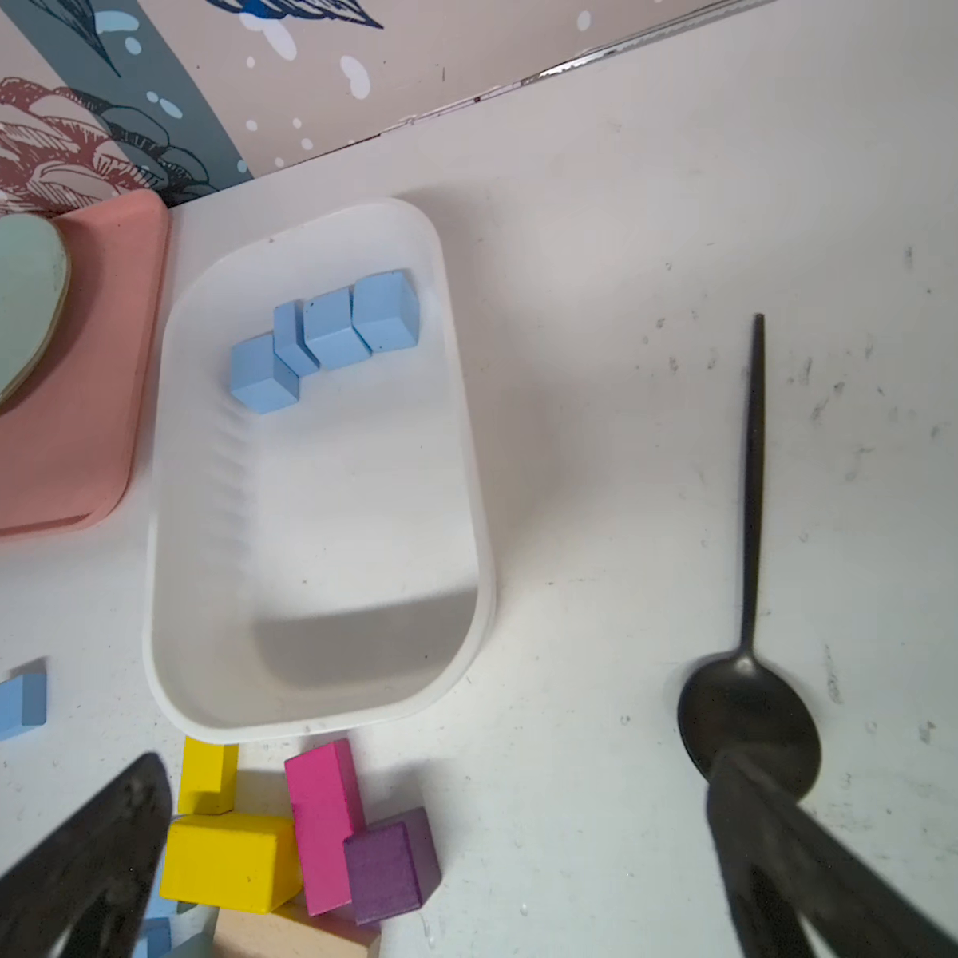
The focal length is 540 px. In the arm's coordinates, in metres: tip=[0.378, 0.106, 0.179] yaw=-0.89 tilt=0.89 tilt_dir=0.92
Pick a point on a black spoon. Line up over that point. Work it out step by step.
Black spoon: at (738, 706)
Spot straight below the gripper: (544, 738)
Offset right in the picture ≈ 0.079 m
Offset up in the picture ≈ 0.013 m
Picture right, in the arm's axes = (cos(yaw), sin(yaw)) = (cos(-0.89), sin(-0.89)) = (0.629, -0.777)
Picture up, in the arm's axes = (-sin(yaw), cos(yaw)) = (0.777, 0.629)
Move = offset right × picture right + offset up × picture up = 0.079 × (0.629, -0.777) + 0.013 × (0.777, 0.629) = (0.060, -0.053) m
New position = tip + move = (0.378, 0.106) + (0.060, -0.053) = (0.438, 0.053) m
Length of the move = √(0.060² + (-0.053)²) = 0.080 m
Lined up before the move (within 0.02 m)? 0.080 ≥ 0.02, so no
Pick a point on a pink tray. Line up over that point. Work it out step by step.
Pink tray: at (46, 461)
Spot straight below the gripper: (544, 738)
Offset right in the picture ≈ -0.346 m
Offset up in the picture ≈ 0.163 m
Picture right, in the arm's axes = (cos(yaw), sin(yaw)) = (cos(-0.89), sin(-0.89)) = (0.629, -0.777)
Picture up, in the arm's axes = (-sin(yaw), cos(yaw)) = (0.777, 0.629)
Move = offset right × picture right + offset up × picture up = -0.346 × (0.629, -0.777) + 0.163 × (0.777, 0.629) = (-0.091, 0.371) m
New position = tip + move = (0.378, 0.106) + (-0.091, 0.371) = (0.287, 0.477) m
Length of the move = √((-0.091)² + 0.371²) = 0.382 m
Lined up before the move (within 0.02 m)? 0.382 ≥ 0.02, so no
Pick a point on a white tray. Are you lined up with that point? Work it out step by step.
White tray: at (323, 573)
Spot straight below the gripper: (544, 738)
Offset right in the picture ≈ -0.115 m
Offset up in the picture ≈ 0.075 m
Picture right, in the arm's axes = (cos(yaw), sin(yaw)) = (cos(-0.89), sin(-0.89)) = (0.629, -0.777)
Picture up, in the arm's axes = (-sin(yaw), cos(yaw)) = (0.777, 0.629)
Move = offset right × picture right + offset up × picture up = -0.115 × (0.629, -0.777) + 0.075 × (0.777, 0.629) = (-0.014, 0.137) m
New position = tip + move = (0.378, 0.106) + (-0.014, 0.137) = (0.364, 0.243) m
Length of the move = √((-0.014)² + 0.137²) = 0.138 m
Lined up (within 0.02 m)? 0.138 ≥ 0.02, so no
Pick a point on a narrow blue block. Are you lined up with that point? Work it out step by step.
Narrow blue block: at (387, 314)
Spot straight below the gripper: (544, 738)
Offset right in the picture ≈ -0.070 m
Offset up in the picture ≈ 0.202 m
Picture right, in the arm's axes = (cos(yaw), sin(yaw)) = (cos(-0.89), sin(-0.89)) = (0.629, -0.777)
Picture up, in the arm's axes = (-sin(yaw), cos(yaw)) = (0.777, 0.629)
Move = offset right × picture right + offset up × picture up = -0.070 × (0.629, -0.777) + 0.202 × (0.777, 0.629) = (0.113, 0.181) m
New position = tip + move = (0.378, 0.106) + (0.113, 0.181) = (0.491, 0.287) m
Length of the move = √(0.113² + 0.181²) = 0.213 m
Lined up (within 0.02 m)? 0.213 ≥ 0.02, so no
